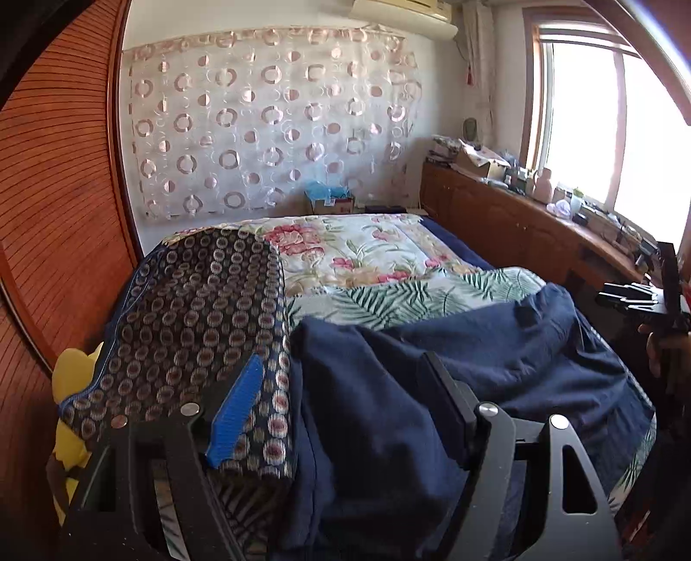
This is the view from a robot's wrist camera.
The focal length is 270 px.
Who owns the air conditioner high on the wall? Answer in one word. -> Unknown
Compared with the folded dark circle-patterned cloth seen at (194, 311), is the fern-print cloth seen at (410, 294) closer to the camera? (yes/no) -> No.
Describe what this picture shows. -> A bedroom with dark fabrics spread over a bed with floral and leaf-print bedding, a cluttered wooden counter by a bright window, and black gripper parts in the foreground.
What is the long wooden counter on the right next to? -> The bed and the window
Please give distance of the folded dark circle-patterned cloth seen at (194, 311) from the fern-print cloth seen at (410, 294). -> Around 267 mm.
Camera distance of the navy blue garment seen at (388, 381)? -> Around 201 mm.
